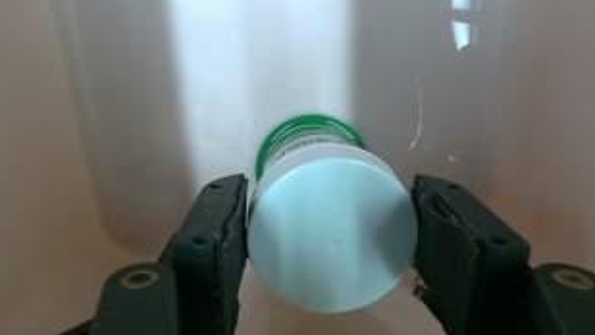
Teleop here, how wide is the small bottle so I can set the jaws? No need to be exact.
Answer:
33 millimetres
